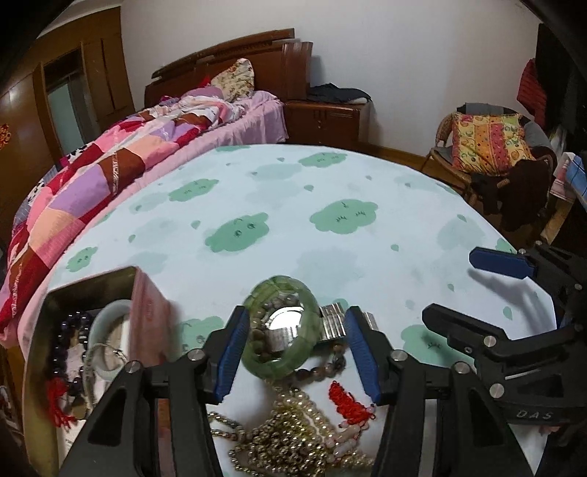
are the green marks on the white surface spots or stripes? spots
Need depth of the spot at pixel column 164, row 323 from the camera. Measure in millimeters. 144 mm
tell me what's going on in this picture black robot gripper fingers are over a pale table with beaded jewelry and a round green tape roll on it, with a bed and a chair in the background.
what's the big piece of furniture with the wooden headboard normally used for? sleeping on
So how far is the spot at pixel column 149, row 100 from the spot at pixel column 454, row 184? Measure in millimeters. 2939 mm
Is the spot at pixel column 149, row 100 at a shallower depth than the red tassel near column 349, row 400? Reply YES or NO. NO
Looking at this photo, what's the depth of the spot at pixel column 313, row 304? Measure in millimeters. 127 mm
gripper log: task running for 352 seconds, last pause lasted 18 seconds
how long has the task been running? 352 seconds
